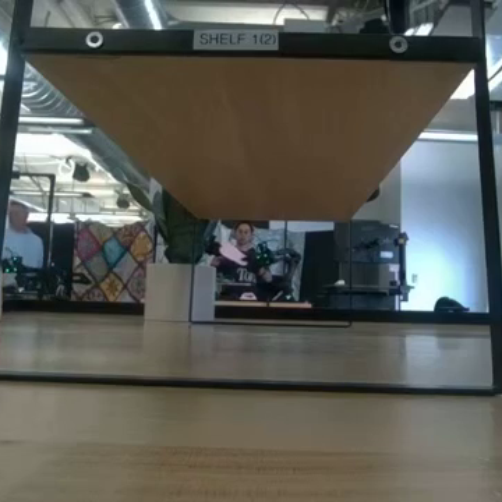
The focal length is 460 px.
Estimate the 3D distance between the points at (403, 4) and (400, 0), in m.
0.005
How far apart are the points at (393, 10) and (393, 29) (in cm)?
2.2
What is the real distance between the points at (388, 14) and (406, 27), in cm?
3.6
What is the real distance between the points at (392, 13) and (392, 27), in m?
0.016
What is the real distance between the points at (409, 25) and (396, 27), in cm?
1.4
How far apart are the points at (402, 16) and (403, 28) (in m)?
0.015
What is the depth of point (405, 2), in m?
0.475
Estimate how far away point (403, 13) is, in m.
0.485
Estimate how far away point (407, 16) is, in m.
0.488
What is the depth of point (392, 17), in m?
0.488
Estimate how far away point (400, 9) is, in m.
0.481
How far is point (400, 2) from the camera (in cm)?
47.5
